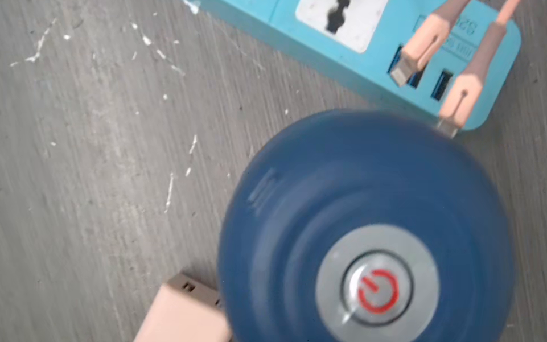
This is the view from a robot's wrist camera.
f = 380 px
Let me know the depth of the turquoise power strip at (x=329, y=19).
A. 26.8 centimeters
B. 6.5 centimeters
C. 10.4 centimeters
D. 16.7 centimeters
D. 16.7 centimeters
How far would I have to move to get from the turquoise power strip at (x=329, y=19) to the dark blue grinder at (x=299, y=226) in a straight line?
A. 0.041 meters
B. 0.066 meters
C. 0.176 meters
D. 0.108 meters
D. 0.108 meters
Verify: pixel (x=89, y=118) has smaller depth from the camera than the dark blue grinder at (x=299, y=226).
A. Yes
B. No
B. No
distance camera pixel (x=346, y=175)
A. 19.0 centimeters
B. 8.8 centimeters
B. 8.8 centimeters
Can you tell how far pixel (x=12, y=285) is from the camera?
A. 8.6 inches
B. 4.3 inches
A. 8.6 inches
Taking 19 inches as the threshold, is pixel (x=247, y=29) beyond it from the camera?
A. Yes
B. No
B. No
